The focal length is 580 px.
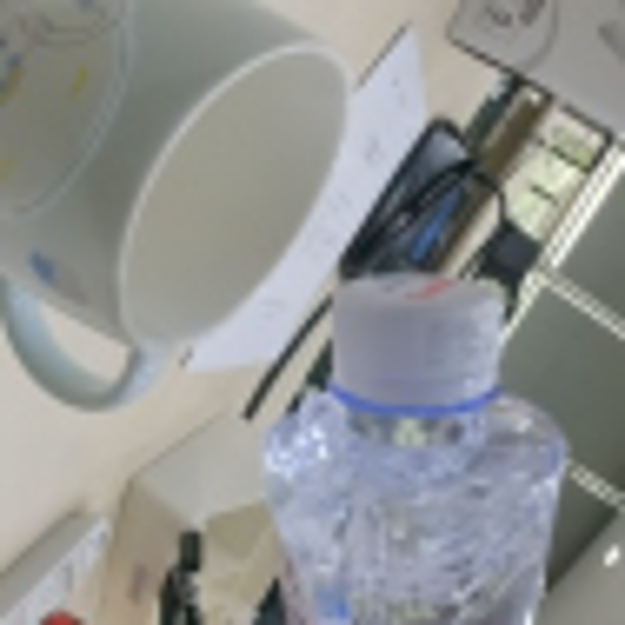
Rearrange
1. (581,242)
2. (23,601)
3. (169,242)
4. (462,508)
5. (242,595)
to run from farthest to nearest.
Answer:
1. (581,242)
2. (242,595)
3. (23,601)
4. (169,242)
5. (462,508)

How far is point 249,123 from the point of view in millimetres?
156

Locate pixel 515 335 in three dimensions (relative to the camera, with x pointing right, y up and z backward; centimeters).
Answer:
(180.0, -17.5, -499.0)

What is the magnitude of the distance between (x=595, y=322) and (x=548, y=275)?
23.18 inches

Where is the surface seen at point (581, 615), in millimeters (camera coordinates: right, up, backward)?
(2260, -2547, -4083)

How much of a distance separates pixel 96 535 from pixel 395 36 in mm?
397

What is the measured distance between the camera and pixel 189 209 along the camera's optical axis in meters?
0.159

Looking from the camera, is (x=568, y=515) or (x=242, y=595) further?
(x=568, y=515)

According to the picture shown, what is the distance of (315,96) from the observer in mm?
141

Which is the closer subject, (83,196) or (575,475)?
(83,196)

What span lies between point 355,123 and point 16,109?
1.142 feet

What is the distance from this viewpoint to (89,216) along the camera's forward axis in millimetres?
97

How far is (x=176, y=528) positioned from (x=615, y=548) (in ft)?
16.956

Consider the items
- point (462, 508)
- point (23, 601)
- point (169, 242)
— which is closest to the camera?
point (462, 508)

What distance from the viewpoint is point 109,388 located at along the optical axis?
0.157m

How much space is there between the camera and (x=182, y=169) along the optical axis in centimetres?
16.2

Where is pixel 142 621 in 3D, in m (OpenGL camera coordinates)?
(-0.164, -0.266, -0.455)

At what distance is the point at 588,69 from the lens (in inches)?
15.76

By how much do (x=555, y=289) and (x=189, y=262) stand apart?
5.116m

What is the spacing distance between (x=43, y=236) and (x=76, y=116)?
24 mm

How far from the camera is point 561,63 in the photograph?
41.0 cm

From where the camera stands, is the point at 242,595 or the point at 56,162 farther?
the point at 242,595

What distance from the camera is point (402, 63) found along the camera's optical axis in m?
0.415
